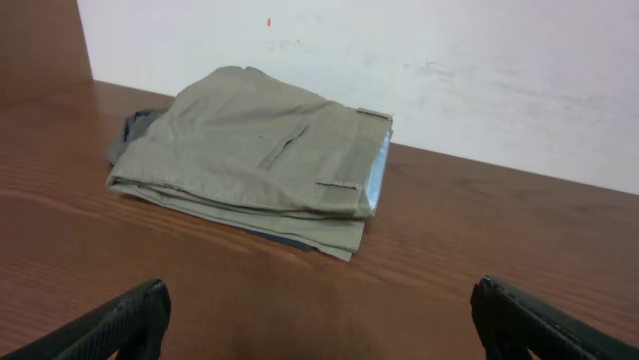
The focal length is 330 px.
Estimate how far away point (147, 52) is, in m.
0.595
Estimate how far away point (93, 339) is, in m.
0.065
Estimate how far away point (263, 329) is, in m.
0.257
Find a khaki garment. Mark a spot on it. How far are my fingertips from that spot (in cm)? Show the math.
Where the fingertips would meet: at (318, 295), depth ≈ 9.5 cm
Khaki garment: at (261, 150), depth ≈ 38.0 cm
Forward = object depth − fingertip depth = 38.0 − 9.5 = 28.5 cm
Right of the fingertips ≈ -7.0 cm
Down from the fingertips ≈ -6.9 cm
Total distance = √(forward² + right² + down²) = √(28.5² + (-7.0)² + (-6.9)²) = 30.1 cm
